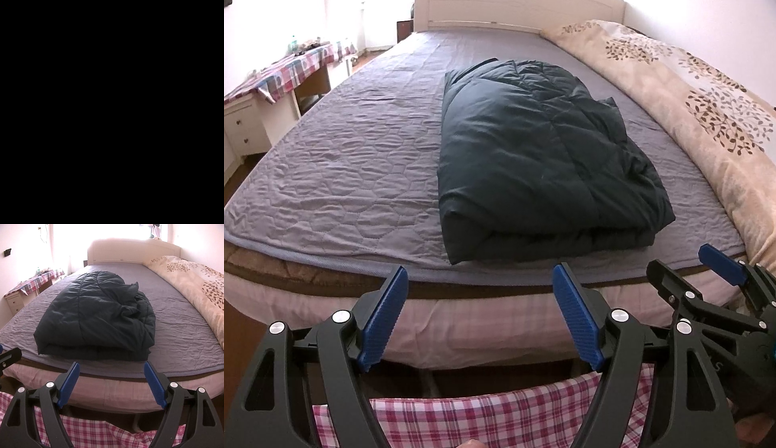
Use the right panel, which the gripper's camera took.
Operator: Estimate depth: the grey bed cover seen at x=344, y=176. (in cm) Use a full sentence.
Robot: The camera sees the grey bed cover seen at x=344, y=176 at a depth of 30.8 centimetres.
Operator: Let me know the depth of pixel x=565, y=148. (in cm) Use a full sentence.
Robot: The depth of pixel x=565, y=148 is 22.2 centimetres.
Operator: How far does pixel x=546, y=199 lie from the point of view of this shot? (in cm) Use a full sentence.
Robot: In camera coordinates, pixel x=546, y=199 has a depth of 20.3 centimetres.
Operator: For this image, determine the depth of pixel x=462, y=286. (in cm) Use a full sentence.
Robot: The camera sees pixel x=462, y=286 at a depth of 24.4 centimetres.
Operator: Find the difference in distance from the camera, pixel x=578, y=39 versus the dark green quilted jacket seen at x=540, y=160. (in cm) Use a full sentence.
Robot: In this image, pixel x=578, y=39 is behind the dark green quilted jacket seen at x=540, y=160 by roughly 88.7 centimetres.
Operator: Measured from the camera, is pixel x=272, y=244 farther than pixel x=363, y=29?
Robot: no
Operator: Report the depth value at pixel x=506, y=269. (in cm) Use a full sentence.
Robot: In this image, the depth of pixel x=506, y=269 is roughly 25.7 centimetres.
